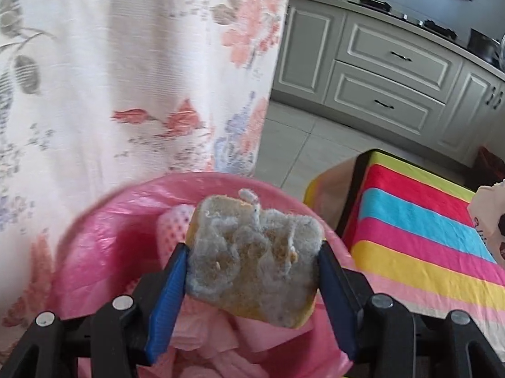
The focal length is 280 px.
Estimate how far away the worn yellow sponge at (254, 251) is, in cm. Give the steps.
Actual size ≈ 4.7 cm
Edge pixels: (238, 316), (265, 209)
Apparent size = √((265 - 238)² + (316 - 209)²) = 110 px
Depth = focal length × actual size / apparent size = 280 × 4.7 / 110 = 12.0 cm
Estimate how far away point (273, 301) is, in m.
0.104
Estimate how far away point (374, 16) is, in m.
1.245
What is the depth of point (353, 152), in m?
1.563
